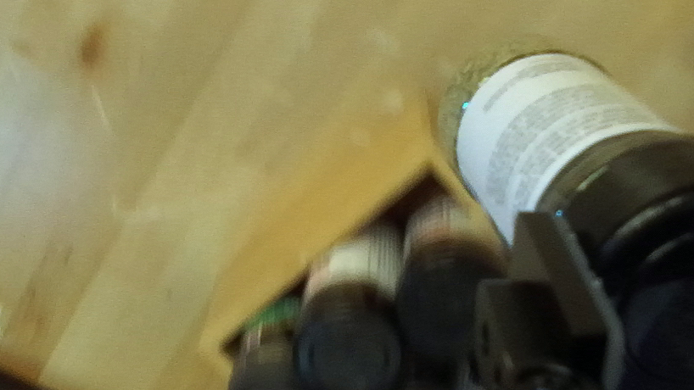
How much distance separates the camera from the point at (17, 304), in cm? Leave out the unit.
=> 47.0
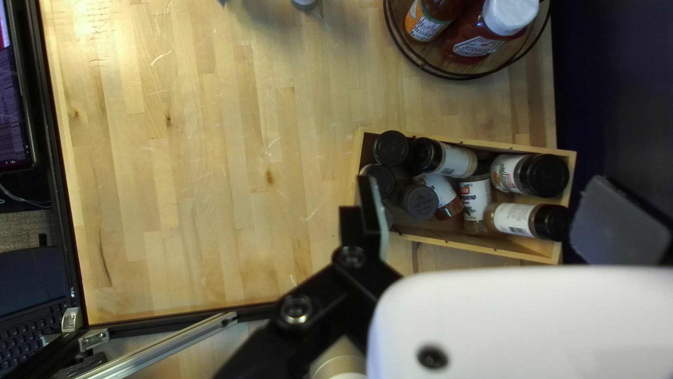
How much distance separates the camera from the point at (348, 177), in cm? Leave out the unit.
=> 56.1
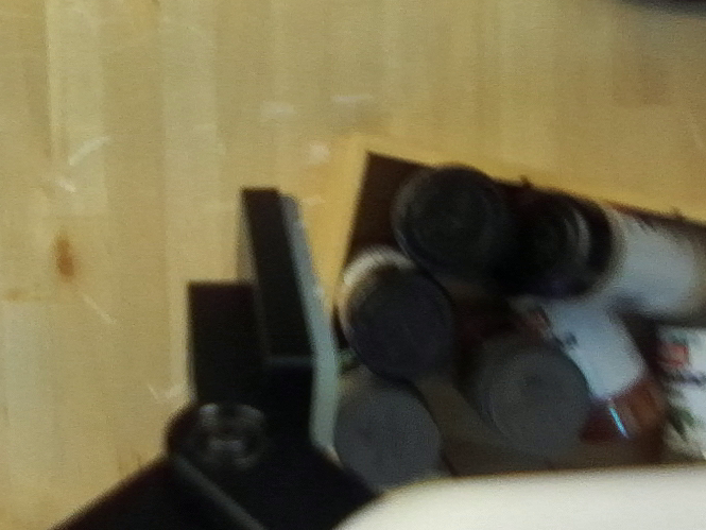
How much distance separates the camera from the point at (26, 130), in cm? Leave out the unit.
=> 54.1
